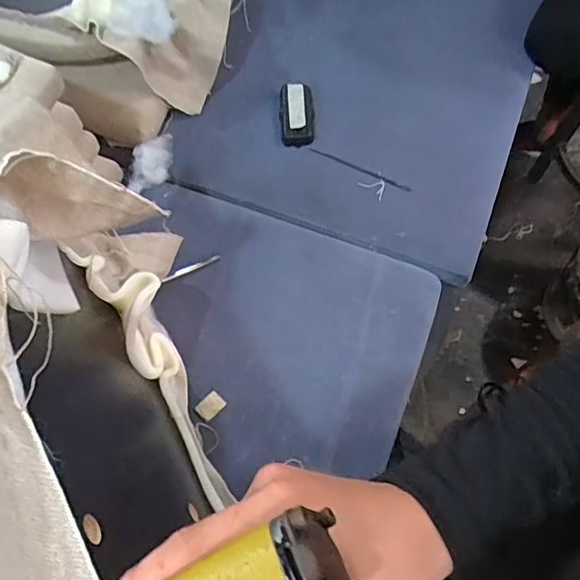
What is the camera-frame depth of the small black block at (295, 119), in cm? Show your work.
Edges: (297, 83), (297, 147)
Real size across the view: about 10.1 cm
Size in the image = 147 - 83 = 64 px
Focal length: about 530 px
Distance = focal length * real size / size in the image = 530 * 10.1 / 64 = 83.6 cm
